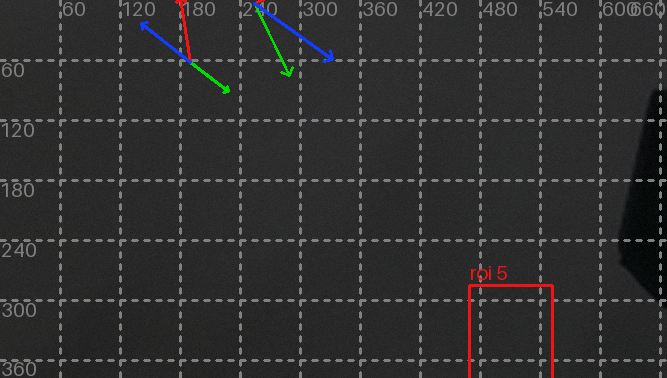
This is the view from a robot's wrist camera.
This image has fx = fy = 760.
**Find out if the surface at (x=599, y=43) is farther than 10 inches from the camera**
no

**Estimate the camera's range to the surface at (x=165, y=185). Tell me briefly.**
The surface at (x=165, y=185) is at a depth of 5.6 inches.

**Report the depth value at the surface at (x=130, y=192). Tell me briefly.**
The scene depth at the surface at (x=130, y=192) is 5.5 inches.

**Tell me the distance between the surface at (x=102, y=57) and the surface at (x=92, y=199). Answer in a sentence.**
The distance of the surface at (x=102, y=57) from the surface at (x=92, y=199) is about 1.3 inches.

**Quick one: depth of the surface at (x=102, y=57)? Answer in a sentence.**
The estimated depth of the surface at (x=102, y=57) from the camera is 6.0 inches.

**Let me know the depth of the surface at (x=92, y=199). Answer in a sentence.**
The distance from the camera to the surface at (x=92, y=199) is 5.5 inches.

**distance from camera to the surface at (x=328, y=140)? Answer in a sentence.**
From the viewpoint of this photo, the surface at (x=328, y=140) is 6.0 inches away.

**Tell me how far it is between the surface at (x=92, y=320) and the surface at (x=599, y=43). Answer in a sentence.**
The estimated distance from the surface at (x=599, y=43) to the surface at (x=92, y=320) is 4.8 inches.

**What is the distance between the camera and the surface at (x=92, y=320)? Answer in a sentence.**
In this image, the depth of the surface at (x=92, y=320) is roughly 5.1 inches.

